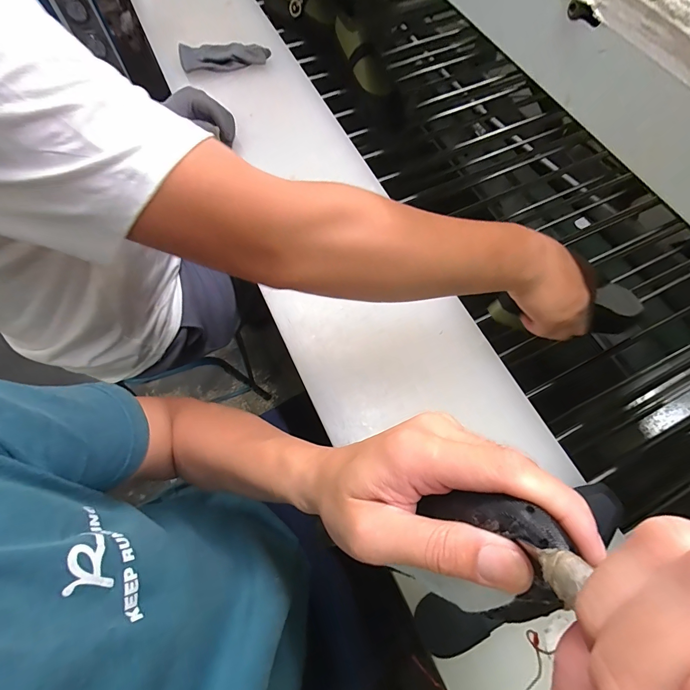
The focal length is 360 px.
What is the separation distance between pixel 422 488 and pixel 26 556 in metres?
0.215

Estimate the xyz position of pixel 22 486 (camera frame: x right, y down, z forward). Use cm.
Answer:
(-19.5, 8.6, 22.0)

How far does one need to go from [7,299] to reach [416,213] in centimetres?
46.0

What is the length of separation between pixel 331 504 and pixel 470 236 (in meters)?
0.245

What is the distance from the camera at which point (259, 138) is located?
671 mm

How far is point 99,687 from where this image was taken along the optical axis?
18.7 centimetres

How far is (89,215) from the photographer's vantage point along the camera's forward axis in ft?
0.866

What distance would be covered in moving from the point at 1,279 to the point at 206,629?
1.322 ft

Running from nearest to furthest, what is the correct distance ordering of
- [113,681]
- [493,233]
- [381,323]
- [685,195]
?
[113,681] → [685,195] → [493,233] → [381,323]

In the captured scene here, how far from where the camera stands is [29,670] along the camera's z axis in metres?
0.164

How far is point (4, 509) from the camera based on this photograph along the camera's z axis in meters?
0.204

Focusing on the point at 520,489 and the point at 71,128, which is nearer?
the point at 520,489

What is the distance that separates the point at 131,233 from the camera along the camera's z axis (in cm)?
27.4

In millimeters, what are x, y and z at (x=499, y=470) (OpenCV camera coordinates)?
(68, 56, 161)

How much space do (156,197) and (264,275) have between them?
8.8cm

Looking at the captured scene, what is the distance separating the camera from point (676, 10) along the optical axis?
0.215m

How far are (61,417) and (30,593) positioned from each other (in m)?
0.113

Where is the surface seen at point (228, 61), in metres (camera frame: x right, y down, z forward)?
(-0.222, -0.539, 0.691)

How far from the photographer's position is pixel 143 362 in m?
0.617

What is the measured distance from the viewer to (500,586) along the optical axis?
0.505 feet

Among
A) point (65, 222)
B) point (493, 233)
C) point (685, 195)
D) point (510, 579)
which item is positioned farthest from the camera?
point (493, 233)

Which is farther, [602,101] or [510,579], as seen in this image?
[602,101]
